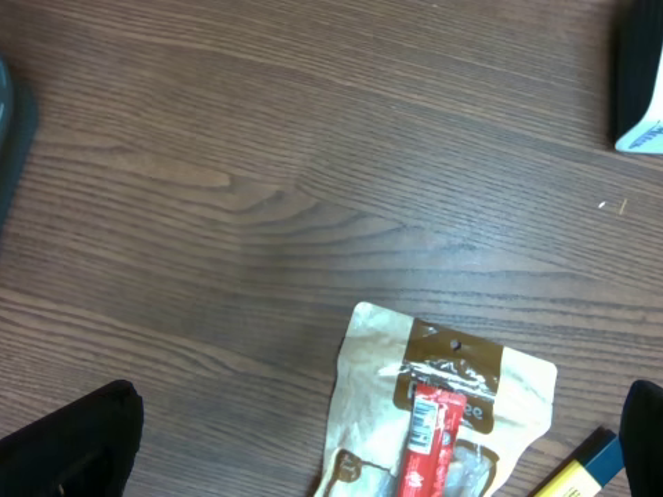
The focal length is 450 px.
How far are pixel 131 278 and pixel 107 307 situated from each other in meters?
0.027

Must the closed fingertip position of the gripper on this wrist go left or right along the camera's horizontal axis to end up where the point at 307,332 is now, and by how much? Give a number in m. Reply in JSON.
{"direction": "left", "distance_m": 0.025}

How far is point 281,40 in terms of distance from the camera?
340 millimetres

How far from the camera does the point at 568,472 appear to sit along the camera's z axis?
0.300 m

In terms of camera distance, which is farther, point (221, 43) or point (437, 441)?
point (221, 43)

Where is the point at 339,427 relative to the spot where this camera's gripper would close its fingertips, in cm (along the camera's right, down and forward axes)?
(-0.3, 9.1, 21.8)

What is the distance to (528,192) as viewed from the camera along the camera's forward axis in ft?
1.054

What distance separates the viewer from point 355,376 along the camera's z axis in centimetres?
31.0

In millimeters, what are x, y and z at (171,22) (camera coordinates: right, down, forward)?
(-118, -169, 347)

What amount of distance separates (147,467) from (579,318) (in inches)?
13.10

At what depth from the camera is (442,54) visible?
331mm

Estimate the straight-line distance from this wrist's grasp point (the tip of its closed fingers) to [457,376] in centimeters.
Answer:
22.7

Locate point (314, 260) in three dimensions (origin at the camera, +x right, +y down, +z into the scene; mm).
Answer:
(-12, 9, 331)

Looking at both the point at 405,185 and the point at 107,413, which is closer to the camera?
the point at 107,413

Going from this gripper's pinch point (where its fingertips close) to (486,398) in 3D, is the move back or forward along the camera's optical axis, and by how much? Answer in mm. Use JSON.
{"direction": "forward", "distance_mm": 203}

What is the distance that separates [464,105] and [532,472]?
0.276 metres

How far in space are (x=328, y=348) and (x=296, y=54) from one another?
0.219m

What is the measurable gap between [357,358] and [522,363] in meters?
0.120

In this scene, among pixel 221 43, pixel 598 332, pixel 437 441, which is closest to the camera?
pixel 437 441

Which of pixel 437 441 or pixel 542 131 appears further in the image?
pixel 542 131

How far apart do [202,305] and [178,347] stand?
3.4 centimetres

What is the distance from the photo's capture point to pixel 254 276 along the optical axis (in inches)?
13.13

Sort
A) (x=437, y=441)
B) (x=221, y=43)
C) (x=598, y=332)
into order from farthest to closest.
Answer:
(x=221, y=43), (x=598, y=332), (x=437, y=441)

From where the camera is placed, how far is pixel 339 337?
32.7 centimetres

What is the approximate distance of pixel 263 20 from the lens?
34.2cm

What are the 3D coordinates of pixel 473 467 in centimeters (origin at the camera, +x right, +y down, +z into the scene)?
(9.5, 14.8, 29.2)

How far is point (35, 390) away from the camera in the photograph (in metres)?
0.342
